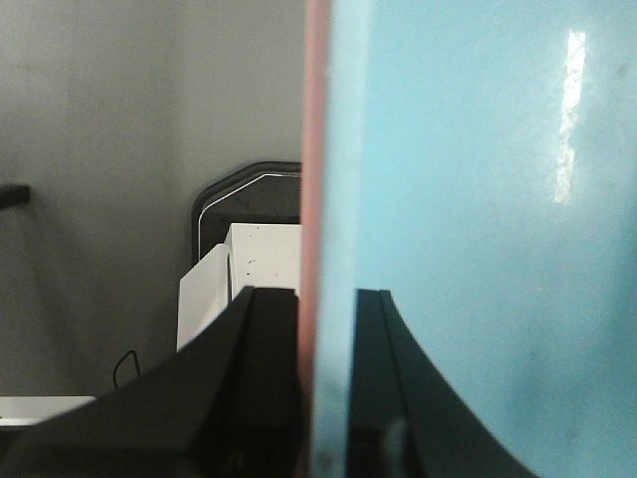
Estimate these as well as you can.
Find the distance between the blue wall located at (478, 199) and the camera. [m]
0.186 m.
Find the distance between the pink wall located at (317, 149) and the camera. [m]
0.086 m.
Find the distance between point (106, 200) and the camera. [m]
1.054 m.
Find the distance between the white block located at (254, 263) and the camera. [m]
0.845 m.
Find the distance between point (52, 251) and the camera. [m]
1.006 m.
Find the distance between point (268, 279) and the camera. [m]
0.831 m.
